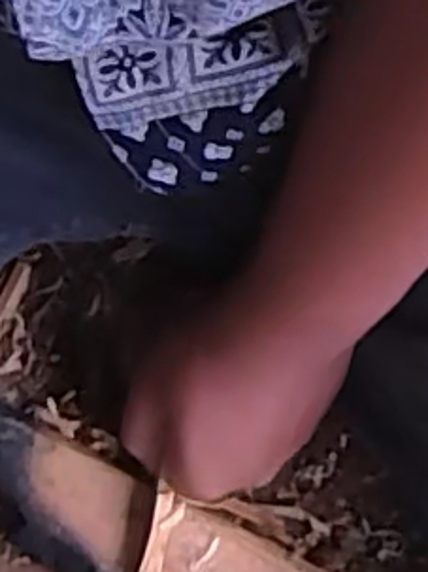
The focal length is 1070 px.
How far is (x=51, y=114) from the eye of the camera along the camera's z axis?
1.320ft

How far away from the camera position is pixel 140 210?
1.467 feet

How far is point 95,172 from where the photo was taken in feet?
1.413

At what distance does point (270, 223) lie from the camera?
40.5 cm

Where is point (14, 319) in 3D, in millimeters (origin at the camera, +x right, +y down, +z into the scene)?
(-102, 17, 543)

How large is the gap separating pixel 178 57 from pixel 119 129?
0.038 metres

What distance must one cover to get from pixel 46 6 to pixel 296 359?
196 millimetres

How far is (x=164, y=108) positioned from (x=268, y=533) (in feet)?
0.828

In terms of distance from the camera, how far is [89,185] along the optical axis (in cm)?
43.4

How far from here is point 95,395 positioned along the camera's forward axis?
1.763 feet

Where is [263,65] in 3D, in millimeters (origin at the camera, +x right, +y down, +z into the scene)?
(15, -69, 336)

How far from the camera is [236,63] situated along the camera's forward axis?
0.338 m

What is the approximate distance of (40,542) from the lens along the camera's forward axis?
20.10 inches

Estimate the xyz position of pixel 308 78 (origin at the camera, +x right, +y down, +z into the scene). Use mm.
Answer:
(31, -69, 354)

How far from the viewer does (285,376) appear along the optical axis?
444mm

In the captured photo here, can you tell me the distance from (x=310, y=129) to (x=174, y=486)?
0.197 m
